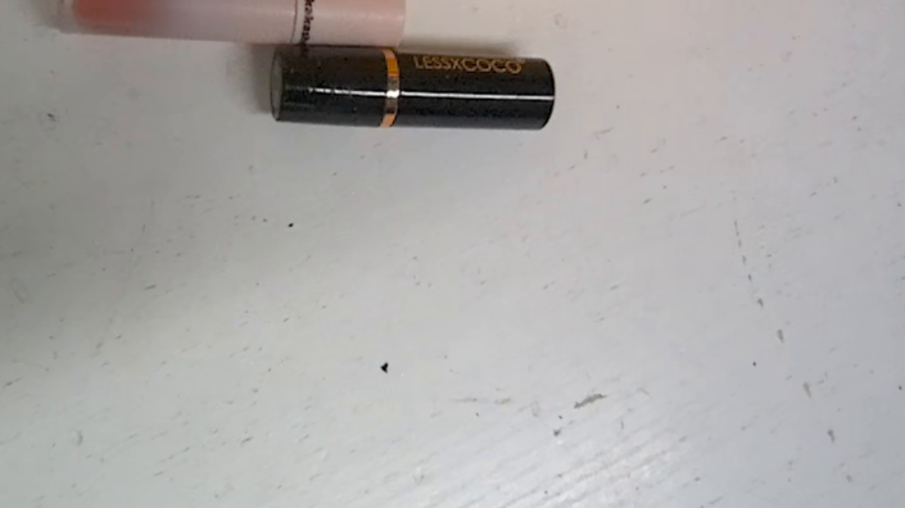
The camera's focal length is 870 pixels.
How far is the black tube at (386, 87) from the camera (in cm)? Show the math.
True size ≈ 8.0 cm
Edge pixels: (268, 81), (555, 97)
Size in the image = √((555 - 268)² + (97 - 81)²) = 287 px
Depth = focal length × true size / size in the image = 870 × 8.0 / 287 = 24.3 cm
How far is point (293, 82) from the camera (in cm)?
22.5
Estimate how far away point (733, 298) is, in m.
0.272
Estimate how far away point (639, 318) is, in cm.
26.3
